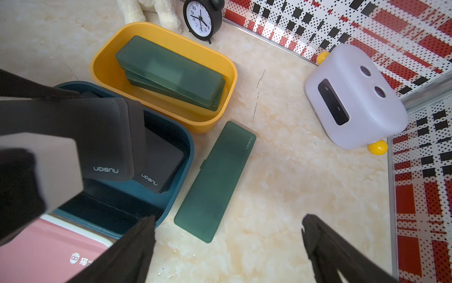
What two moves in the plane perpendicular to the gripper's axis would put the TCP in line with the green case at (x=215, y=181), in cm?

Left by 2.4 centimeters, down by 10.1 centimeters.

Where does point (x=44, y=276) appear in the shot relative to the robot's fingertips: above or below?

Below.

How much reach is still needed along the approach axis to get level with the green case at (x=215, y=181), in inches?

Roughly 6.3 inches.

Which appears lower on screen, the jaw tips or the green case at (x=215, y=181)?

The jaw tips.

